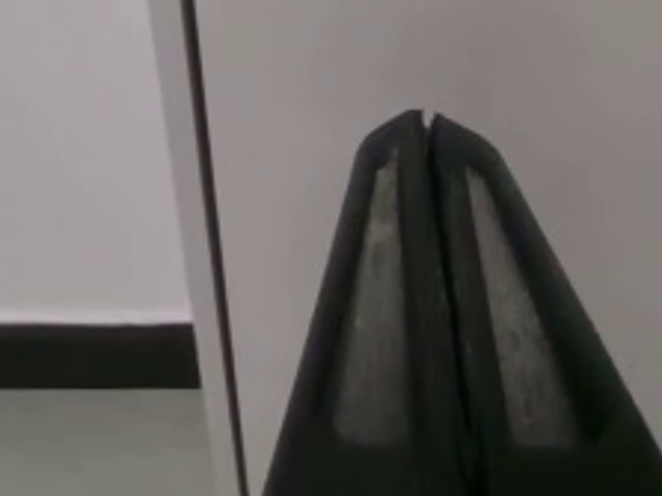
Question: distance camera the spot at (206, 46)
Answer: 0.283 meters

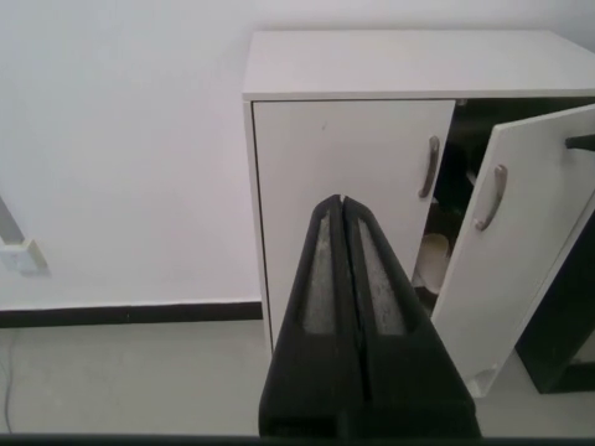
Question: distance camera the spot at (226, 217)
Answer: 0.984 meters

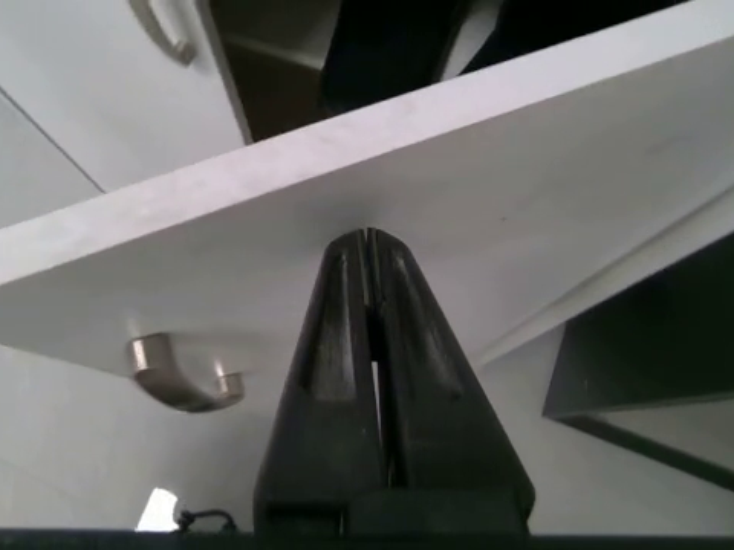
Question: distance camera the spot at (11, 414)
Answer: 0.916 meters

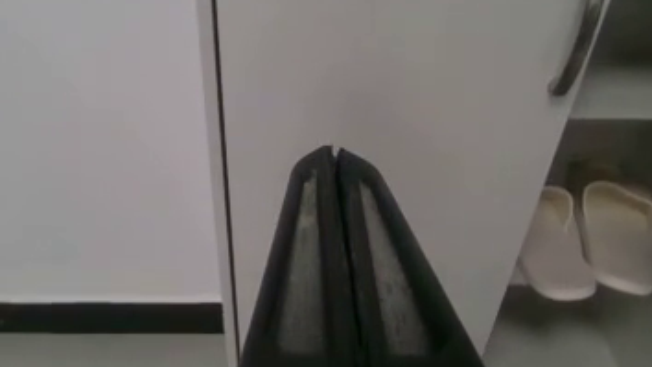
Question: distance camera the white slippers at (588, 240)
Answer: 0.724 meters

